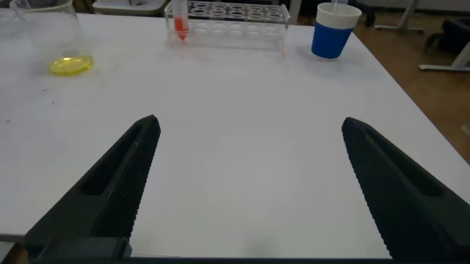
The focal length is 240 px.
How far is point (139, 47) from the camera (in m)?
0.495
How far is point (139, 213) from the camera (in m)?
0.237
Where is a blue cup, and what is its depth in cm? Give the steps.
Position in the image: (338, 15)
Edge pixels: (315, 28), (350, 33)
Apparent size = sqrt((350 - 315)**2 + (33 - 28)**2) = 35 px
Physical size ~ 6.5 cm
Depth = focal length * physical size / apparent size = 240 * 6.5 / 35 = 44.6 cm
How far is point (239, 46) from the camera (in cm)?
50.9
